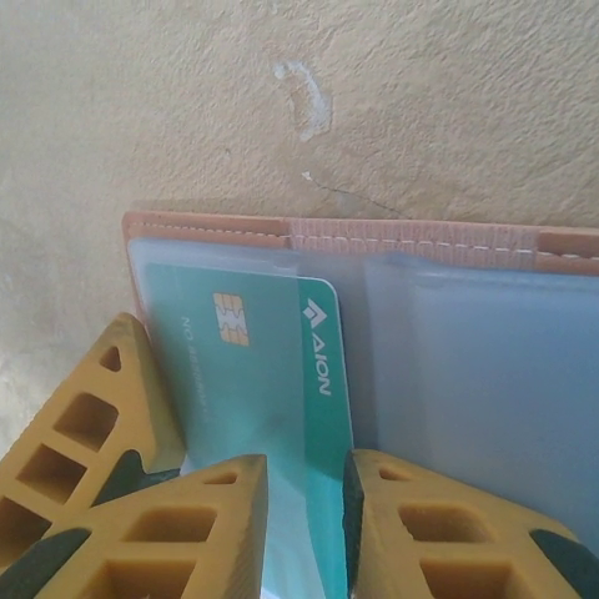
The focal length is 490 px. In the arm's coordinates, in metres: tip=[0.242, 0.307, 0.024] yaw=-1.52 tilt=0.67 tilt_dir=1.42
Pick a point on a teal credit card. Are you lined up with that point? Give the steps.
Teal credit card: pixel (247, 374)
Going straight down, the gripper lands at: (322, 463)
Error right in the picture ≈ -0.018 m
Error up in the picture ≈ 0.014 m
Picture right, in the arm's axes = (cos(yaw), sin(yaw)) = (cos(-1.52), sin(-1.52)) = (0.051, -0.999)
Picture up, in the arm's axes = (-sin(yaw), cos(yaw)) = (0.999, 0.051)
Move = error right * picture right + error up * picture up = -0.018 * (0.051, -0.999) + 0.014 * (0.999, 0.051) = (0.013, 0.019) m
New position = tip + move = (0.242, 0.307) + (0.013, 0.019) = (0.255, 0.326) m
Length of the move = sqrt(0.013^2 + 0.019^2) = 0.023 m
Lined up (within 0.02 m)? 0.023 >= 0.02, so no
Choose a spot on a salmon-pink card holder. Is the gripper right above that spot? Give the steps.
Salmon-pink card holder: pixel (409, 238)
Going straight down, the gripper lands at: (322, 463)
Error right in the picture ≈ 0.012 m
Error up in the picture ≈ 0.045 m
Picture right, in the arm's axes = (cos(yaw), sin(yaw)) = (cos(-1.52), sin(-1.52)) = (0.051, -0.999)
Picture up, in the arm's axes = (-sin(yaw), cos(yaw)) = (0.999, 0.051)
Move = error right * picture right + error up * picture up = 0.012 * (0.051, -0.999) + 0.045 * (0.999, 0.051) = (0.046, -0.010) m
New position = tip + move = (0.242, 0.307) + (0.046, -0.010) = (0.288, 0.297) m
Length of the move = sqrt(0.046^2 + (-0.010)^2) = 0.047 m
Lined up (within 0.02 m)? 0.047 >= 0.02, so no
